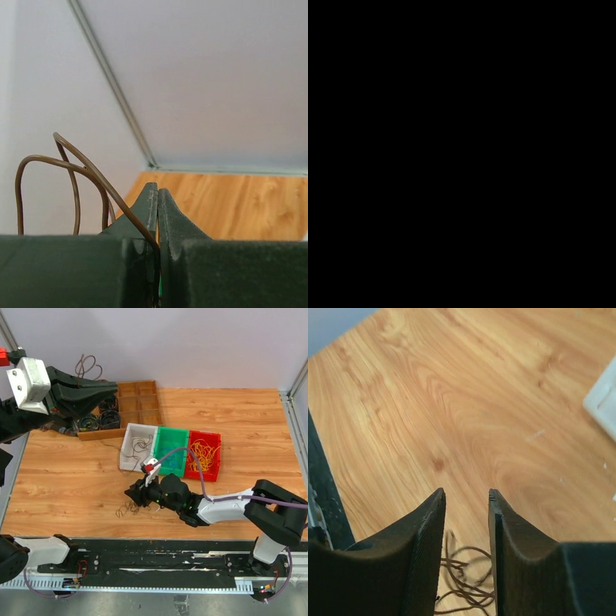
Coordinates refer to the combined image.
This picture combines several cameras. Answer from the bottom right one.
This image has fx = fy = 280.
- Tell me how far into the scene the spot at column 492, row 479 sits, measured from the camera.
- about 26.8 centimetres
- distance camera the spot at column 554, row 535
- about 22.6 centimetres
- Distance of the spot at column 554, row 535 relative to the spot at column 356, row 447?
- about 25.6 centimetres
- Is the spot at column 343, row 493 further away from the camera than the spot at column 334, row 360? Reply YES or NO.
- NO
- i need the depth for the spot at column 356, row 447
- about 35.2 centimetres
